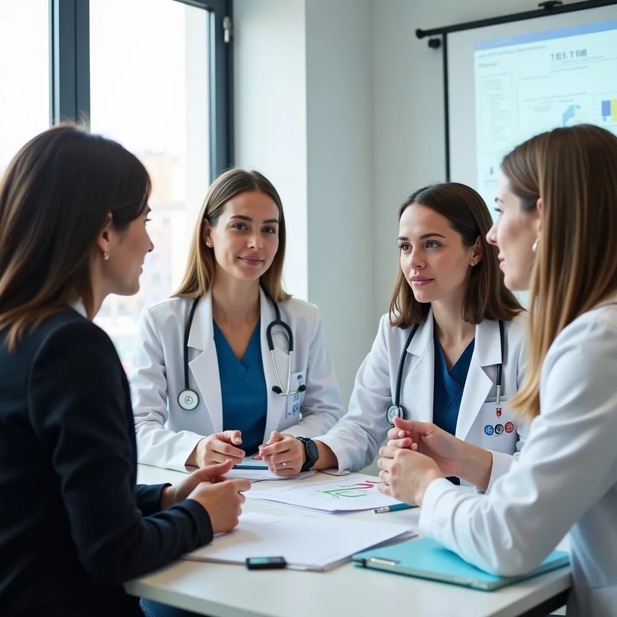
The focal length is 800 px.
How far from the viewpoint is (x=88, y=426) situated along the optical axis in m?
1.11

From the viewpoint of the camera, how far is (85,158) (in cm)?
124

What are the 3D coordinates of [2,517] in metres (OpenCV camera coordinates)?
(-0.44, 0.30, 1.14)

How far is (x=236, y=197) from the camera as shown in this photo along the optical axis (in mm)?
2400

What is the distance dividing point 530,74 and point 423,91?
50cm

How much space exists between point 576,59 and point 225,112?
1494 millimetres

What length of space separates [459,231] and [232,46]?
1.89 meters

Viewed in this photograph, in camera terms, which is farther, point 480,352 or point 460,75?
point 460,75

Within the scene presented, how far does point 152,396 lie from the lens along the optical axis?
2.19 metres

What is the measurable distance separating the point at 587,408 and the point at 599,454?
6cm

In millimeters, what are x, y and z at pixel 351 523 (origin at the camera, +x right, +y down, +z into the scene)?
(76, 379, 1412)

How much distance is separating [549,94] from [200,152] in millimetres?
1498

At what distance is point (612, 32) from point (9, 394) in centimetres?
275

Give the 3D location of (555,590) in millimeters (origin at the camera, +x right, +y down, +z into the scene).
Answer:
(357, 409, 1160)

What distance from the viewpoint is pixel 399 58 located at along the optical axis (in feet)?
11.9

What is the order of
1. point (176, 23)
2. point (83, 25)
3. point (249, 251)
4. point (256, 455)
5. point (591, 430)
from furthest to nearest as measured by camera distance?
1. point (176, 23)
2. point (83, 25)
3. point (249, 251)
4. point (256, 455)
5. point (591, 430)

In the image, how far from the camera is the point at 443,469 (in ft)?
5.22

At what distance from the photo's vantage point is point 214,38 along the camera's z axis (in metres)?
3.50

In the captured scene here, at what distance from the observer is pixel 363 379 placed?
2.21 meters

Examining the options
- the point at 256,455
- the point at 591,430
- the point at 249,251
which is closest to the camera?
the point at 591,430

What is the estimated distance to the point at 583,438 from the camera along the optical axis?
108cm

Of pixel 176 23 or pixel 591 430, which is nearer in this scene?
pixel 591 430

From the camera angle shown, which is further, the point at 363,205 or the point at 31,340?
the point at 363,205
